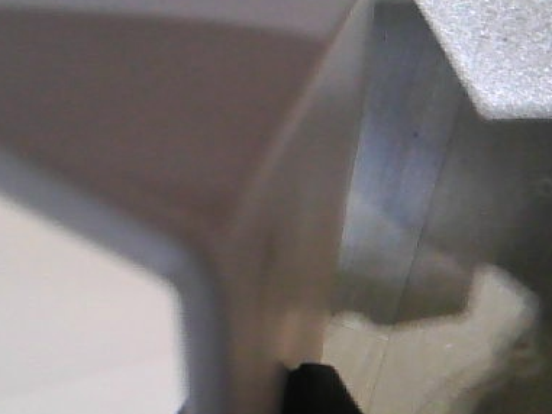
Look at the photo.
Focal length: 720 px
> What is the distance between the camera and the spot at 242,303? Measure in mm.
74 millimetres
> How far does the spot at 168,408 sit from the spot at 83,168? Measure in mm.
200 millimetres
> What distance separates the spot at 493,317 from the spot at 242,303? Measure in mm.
594 millimetres
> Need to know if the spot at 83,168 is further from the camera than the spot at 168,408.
no
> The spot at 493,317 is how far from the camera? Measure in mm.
629 millimetres
